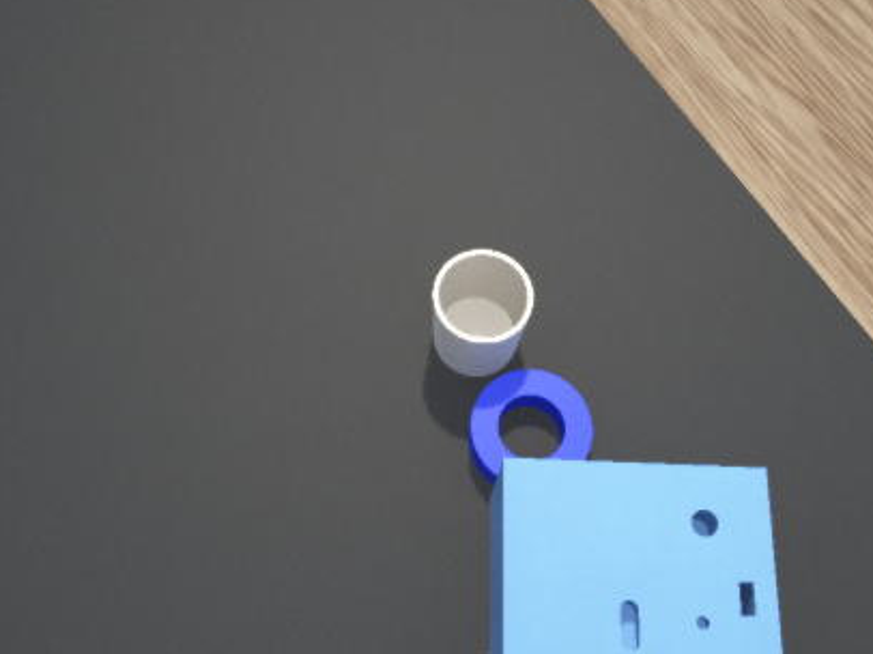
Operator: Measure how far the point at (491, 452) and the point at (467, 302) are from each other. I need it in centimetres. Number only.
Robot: 8.2
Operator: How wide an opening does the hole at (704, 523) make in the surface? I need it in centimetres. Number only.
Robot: 1.1
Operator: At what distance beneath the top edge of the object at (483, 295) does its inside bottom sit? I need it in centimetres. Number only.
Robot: 5.0
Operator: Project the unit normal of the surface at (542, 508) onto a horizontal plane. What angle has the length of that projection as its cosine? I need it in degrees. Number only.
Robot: 90
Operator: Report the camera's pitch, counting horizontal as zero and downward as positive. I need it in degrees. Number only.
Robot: 70
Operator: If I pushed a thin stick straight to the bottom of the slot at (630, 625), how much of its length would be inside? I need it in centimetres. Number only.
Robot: 0.9
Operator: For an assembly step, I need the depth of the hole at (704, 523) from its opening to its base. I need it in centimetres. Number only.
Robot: 1.8
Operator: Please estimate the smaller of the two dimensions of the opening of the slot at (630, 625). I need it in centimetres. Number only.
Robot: 0.7
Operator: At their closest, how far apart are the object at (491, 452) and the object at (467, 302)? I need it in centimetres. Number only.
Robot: 0.7
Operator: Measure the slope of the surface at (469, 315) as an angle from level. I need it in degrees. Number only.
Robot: 0
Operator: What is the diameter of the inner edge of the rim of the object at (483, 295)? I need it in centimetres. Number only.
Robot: 4.2
